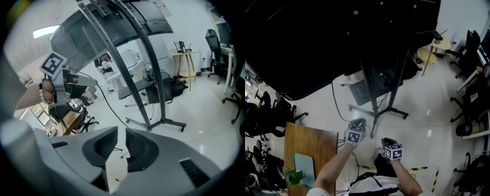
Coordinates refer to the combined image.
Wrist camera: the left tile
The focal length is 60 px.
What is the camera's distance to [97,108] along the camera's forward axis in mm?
2183

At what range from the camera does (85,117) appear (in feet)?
3.721

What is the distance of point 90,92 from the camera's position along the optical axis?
310.9 cm

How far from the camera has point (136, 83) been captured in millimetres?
581

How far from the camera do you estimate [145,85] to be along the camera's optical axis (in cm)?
45.5

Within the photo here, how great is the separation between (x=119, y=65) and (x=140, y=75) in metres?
1.585

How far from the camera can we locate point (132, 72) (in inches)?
68.09

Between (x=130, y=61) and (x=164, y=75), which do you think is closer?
(x=164, y=75)

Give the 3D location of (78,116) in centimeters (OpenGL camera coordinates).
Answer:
(-27.5, -11.8, -30.2)

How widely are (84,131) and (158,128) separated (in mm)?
1707

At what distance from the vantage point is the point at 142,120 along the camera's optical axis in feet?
2.897

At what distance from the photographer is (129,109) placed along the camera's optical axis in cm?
124.6

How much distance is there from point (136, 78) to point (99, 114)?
5.396 ft

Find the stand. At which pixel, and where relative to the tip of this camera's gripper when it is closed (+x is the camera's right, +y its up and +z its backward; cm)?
(158, 80), offset (26.3, 17.6, -26.1)

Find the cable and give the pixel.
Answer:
[110,108]

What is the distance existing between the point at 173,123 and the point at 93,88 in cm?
371.0

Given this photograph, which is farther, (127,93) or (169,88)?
(169,88)

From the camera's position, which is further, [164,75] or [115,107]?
[115,107]

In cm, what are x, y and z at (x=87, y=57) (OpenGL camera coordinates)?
(-26.0, 29.8, -34.4)
